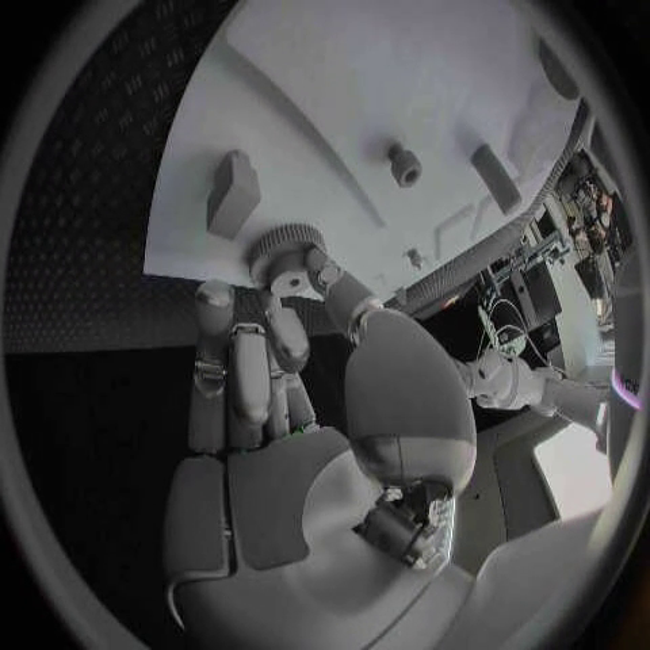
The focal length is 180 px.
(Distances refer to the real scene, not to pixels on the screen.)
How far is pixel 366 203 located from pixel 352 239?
3.4cm

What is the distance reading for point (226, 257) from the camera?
11.4cm

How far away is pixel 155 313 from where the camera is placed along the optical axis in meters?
0.128

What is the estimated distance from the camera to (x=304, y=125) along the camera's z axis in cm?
6.1

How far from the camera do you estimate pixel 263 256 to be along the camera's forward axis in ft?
0.357

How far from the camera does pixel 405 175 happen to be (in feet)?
0.227

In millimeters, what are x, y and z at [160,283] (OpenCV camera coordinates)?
(-121, -25, 107)

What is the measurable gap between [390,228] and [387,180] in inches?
2.16

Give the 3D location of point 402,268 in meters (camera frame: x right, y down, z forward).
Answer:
(0.122, -0.065, 0.247)

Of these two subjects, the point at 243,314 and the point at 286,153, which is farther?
the point at 243,314

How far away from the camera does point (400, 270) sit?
0.249 m

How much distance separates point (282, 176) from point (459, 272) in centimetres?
55.6

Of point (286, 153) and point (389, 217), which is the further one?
point (389, 217)

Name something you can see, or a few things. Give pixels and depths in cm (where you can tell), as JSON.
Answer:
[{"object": "small peg", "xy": [404, 165], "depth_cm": 6.2}, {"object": "block", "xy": [232, 190], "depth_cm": 4.9}, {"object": "round knurled gear", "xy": [282, 249], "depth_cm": 11.2}, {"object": "board", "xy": [406, 81]}]

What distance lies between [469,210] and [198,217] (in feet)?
0.823

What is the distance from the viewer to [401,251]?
0.641ft

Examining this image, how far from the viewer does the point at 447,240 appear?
197mm
